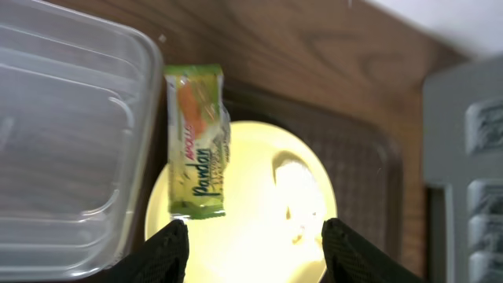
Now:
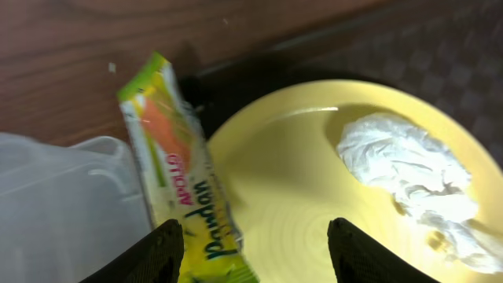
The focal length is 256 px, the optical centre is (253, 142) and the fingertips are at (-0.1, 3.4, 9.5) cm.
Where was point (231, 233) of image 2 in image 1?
[218, 183]
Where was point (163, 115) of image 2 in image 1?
[194, 98]
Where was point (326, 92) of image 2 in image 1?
[285, 138]
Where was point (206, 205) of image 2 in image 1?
[202, 163]
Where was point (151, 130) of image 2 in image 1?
[181, 102]
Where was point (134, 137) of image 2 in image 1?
[169, 100]
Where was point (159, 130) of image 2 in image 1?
[187, 105]
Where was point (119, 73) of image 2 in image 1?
[165, 44]
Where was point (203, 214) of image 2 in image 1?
[198, 168]
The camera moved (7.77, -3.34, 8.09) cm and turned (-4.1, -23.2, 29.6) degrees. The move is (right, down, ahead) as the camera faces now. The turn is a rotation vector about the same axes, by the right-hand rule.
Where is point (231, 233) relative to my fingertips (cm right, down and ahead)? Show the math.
Match in image 1: (218, 183)
Lens distortion: small
Without the rotation = (218, 183) rotated by (4.1, 23.2, -29.6) degrees = (340, 151)
Disparity in x = 340 - 231 = 109 px
Pixels from centre = 340 - 253 = 87 px
Depth = (focal length * move right - pixels from centre * move ahead) / disparity = (256 * 7.77 - 87 * 8.09) / 109 = (1989.12 - 703.83) / 109 = 1285.29 / 109 = 11.8 cm
Right of the camera = (x - centre x) * depth / focal length = (231 - 253) * 11.8 / 256 = -1.0 cm
Down from the camera = (y - centre y) * depth / focal length = (233 - 142) * 11.8 / 256 = 4.2 cm
From the fingertips = (right, down, depth) - fingertips = (-1.0, 4.2, 11.8) - (-0.1, 3.4, 9.5) = (-0.9, 0.8, 2.3) cm
Between the fingers? no
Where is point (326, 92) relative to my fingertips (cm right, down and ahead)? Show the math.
Match in image 1: (285, 138)
Lens distortion: small
Without the rotation = (285, 138) rotated by (4.1, 23.2, -29.6) degrees = (385, 72)
Disparity in x = 385 - 326 = 59 px
Pixels from centre = 385 - 253 = 132 px
Depth = (focal length * move right - pixels from centre * move ahead) / disparity = (256 * 7.77 - 132 * 8.09) / 59 = (1989.12 - 1067.88) / 59 = 921.24 / 59 = 15.6 cm
Right of the camera = (x - centre x) * depth / focal length = (326 - 253) * 15.6 / 256 = 4.4 cm
Down from the camera = (y - centre y) * depth / focal length = (92 - 142) * 15.6 / 256 = -3.0 cm
From the fingertips = (right, down, depth) - fingertips = (4.4, -3.0, 15.6) - (-0.1, 3.4, 9.5) = (4.5, -6.4, 6.1) cm
Between the fingers? no
